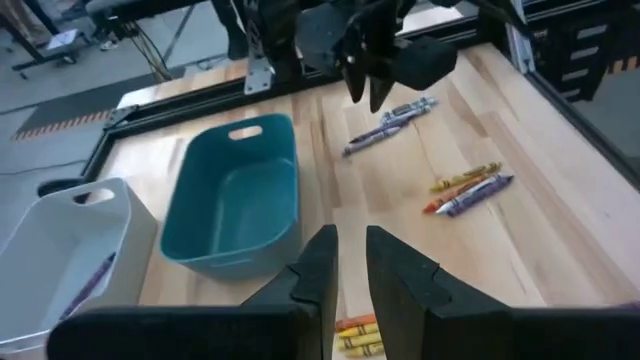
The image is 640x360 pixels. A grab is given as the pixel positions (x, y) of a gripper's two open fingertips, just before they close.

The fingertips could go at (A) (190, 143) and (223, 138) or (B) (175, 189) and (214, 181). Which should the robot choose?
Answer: B

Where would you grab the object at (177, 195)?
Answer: [[239, 247], [252, 287]]

